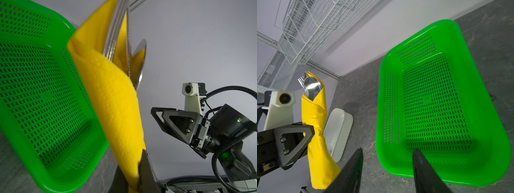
Q: For this image, determine the depth of pixel (39, 160).
A: Approx. 17.0 cm
Q: Depth estimate for pixel (8, 182), please.
A: Approx. 19.9 cm
Q: How far off is pixel (39, 160) from pixel (242, 76)?
A: Approx. 78.6 cm
Q: Depth check: which is nearer the camera, pixel (242, 76) or pixel (209, 150)?
A: Pixel (209, 150)
